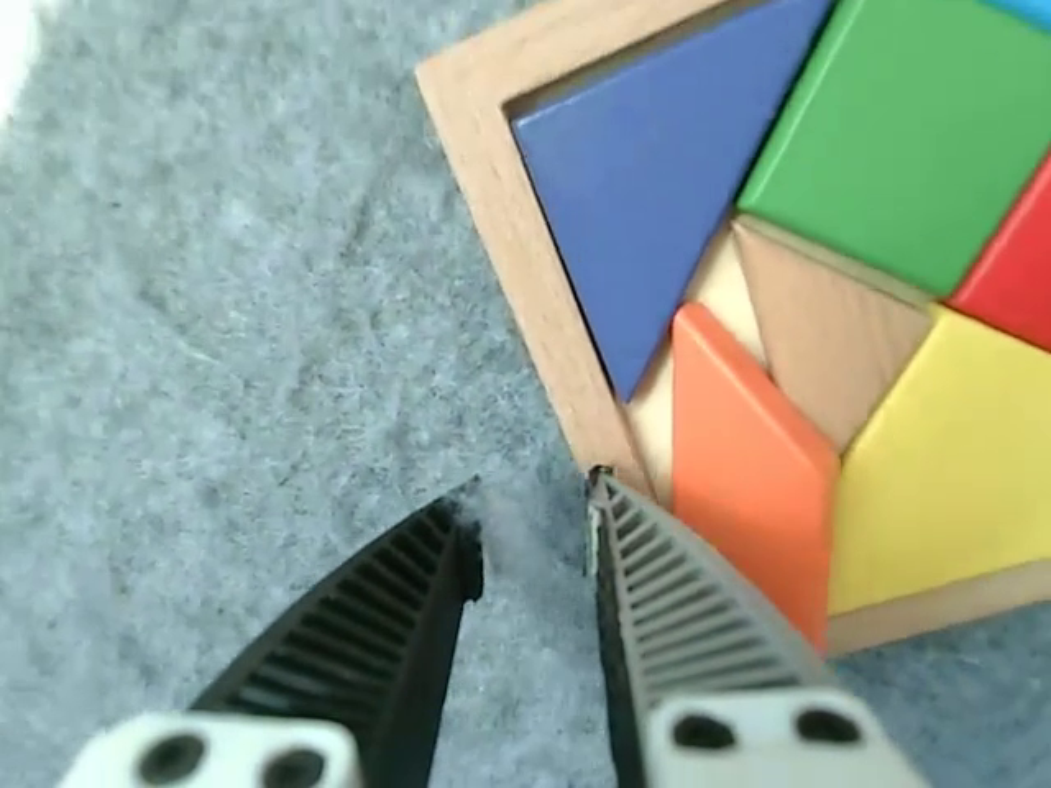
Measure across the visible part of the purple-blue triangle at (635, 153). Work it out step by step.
True size ≈ 3.2 cm
Edges: (538, 104), (731, 202)
Size in the image = √((731 - 538)² + (202 - 104)²) = 216 px
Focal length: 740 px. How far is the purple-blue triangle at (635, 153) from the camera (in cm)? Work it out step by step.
Distance = focal length × true size / size in the image = 740 × 3.2 / 216 = 11.0 cm
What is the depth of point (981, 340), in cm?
11.3
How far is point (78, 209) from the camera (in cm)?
12.7
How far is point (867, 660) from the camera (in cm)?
14.7
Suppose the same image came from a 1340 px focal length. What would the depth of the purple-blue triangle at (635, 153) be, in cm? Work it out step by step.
Distance = focal length × true size / size in the image = 1340 × 3.2 / 216 = 19.9 cm
